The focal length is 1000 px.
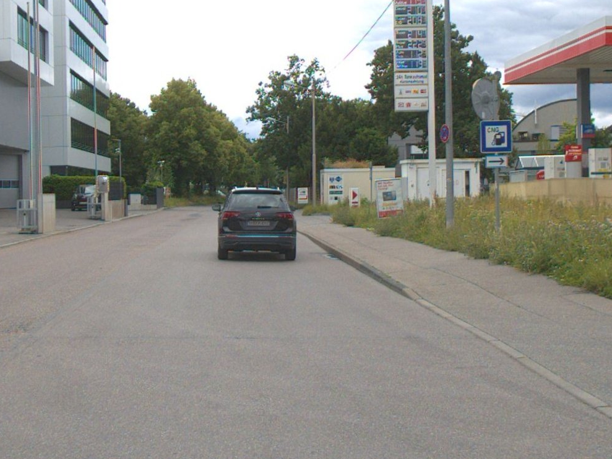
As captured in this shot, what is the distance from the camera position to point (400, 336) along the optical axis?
414 inches

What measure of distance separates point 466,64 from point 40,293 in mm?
59176

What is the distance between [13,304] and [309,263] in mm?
9096

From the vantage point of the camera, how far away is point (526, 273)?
1565cm

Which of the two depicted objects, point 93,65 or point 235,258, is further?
point 93,65

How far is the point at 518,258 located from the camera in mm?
16373

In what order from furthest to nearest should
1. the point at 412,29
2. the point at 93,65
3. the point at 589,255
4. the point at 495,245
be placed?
the point at 93,65, the point at 412,29, the point at 495,245, the point at 589,255

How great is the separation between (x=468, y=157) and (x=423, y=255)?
5145 cm

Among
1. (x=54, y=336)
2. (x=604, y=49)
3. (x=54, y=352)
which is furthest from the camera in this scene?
(x=604, y=49)

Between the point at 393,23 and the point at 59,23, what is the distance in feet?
140

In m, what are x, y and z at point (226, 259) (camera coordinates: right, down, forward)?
(-1.79, 0.65, 22.52)

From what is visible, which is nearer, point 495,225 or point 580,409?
point 580,409

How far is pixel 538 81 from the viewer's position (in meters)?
38.0

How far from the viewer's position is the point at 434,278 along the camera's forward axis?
1613cm

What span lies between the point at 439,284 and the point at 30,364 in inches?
312

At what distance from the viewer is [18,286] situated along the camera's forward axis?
1570 cm

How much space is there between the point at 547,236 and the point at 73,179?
54.3 metres

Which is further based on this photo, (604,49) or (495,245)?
(604,49)

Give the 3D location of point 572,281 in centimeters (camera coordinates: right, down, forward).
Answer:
(374, 69, 1433)

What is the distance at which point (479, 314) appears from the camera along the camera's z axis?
40.6 ft

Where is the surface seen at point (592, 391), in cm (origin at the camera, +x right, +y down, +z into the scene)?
(218, 118, 783)

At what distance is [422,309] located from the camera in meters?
13.1

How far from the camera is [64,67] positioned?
73272 millimetres
